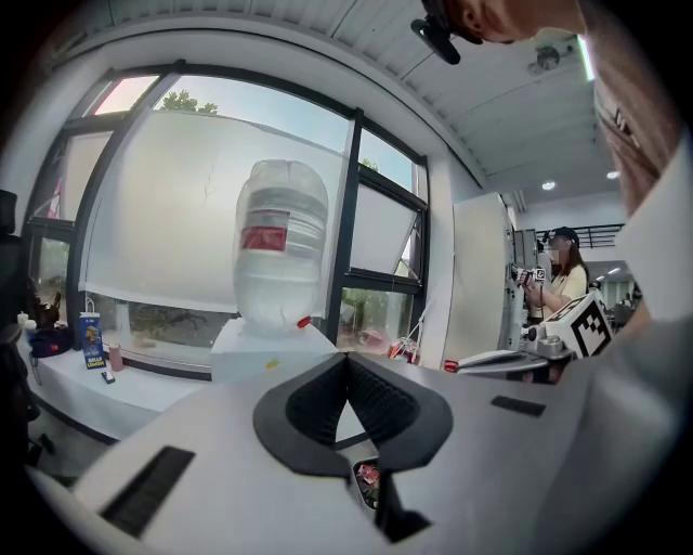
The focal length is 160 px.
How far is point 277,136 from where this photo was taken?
34.17 inches

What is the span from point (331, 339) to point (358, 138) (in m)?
1.525

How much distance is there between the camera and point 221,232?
2.444 ft

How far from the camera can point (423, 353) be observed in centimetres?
134.7

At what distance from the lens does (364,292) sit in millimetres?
1322

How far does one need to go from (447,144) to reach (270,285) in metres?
2.242

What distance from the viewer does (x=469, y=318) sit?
1.068 meters

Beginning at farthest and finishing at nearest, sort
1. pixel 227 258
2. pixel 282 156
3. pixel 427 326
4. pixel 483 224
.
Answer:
1. pixel 427 326
2. pixel 483 224
3. pixel 282 156
4. pixel 227 258

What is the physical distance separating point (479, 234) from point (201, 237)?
185.4 cm

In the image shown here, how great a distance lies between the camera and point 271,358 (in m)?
0.307

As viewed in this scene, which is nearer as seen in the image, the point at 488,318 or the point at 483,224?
the point at 488,318

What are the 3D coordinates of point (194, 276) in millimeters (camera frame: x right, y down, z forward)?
(-792, 15, 676)

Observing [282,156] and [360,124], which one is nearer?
[282,156]

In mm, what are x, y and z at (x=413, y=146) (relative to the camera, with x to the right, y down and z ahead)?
(739, -1397, 1450)

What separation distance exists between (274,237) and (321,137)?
117.9 centimetres

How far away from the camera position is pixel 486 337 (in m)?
0.923

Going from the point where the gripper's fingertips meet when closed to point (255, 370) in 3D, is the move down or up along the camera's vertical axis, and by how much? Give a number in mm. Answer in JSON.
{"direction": "down", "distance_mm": 148}

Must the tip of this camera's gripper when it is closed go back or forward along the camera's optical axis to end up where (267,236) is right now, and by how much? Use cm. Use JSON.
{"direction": "forward", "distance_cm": 23.9}

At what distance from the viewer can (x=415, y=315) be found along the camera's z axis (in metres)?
1.481

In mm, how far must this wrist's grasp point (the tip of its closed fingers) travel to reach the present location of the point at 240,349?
304

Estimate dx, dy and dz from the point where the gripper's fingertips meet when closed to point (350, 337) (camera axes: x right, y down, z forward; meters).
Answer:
(0.031, 0.476, 1.197)

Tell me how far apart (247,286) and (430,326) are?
58.41 inches

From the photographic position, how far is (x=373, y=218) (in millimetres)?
1269

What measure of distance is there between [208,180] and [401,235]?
4.965 ft

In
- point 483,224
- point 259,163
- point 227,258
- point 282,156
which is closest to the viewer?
point 259,163

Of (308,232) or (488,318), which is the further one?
(488,318)

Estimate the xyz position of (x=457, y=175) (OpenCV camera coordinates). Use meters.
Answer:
(1.231, -1.093, 1.430)
